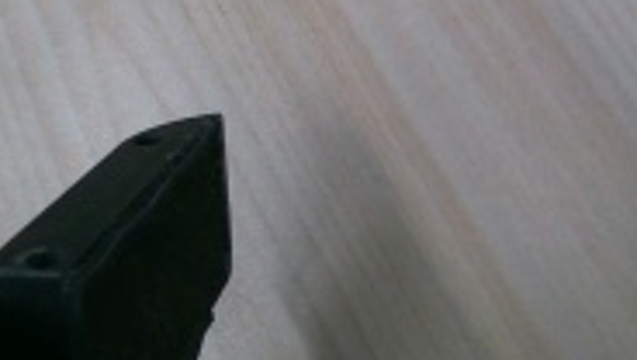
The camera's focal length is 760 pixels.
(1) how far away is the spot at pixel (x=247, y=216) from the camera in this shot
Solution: 5.0 in, roughly.
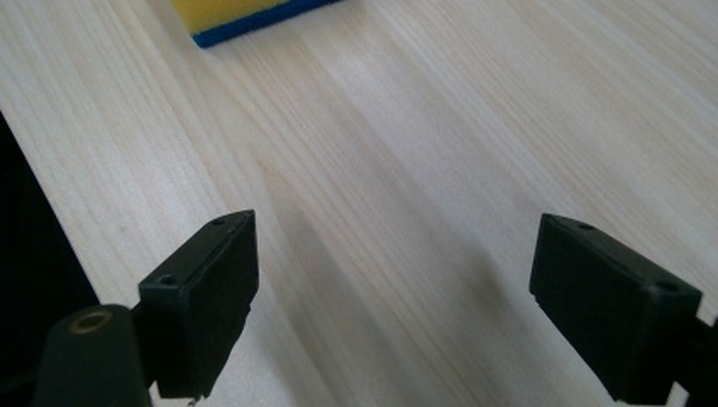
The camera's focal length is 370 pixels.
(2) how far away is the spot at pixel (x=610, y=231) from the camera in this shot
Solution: 4.8 in, roughly.
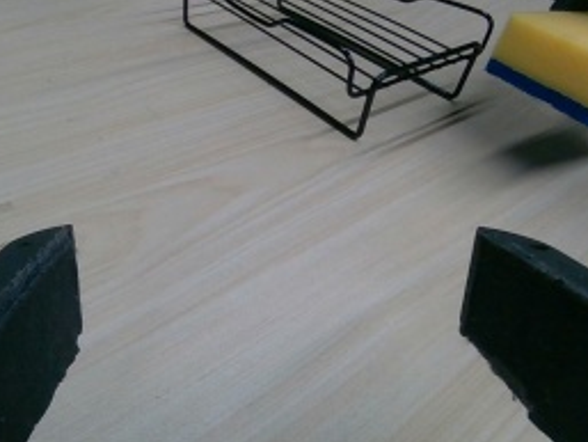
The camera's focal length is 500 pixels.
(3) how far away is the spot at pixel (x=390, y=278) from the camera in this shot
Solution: 9.5 in, roughly.
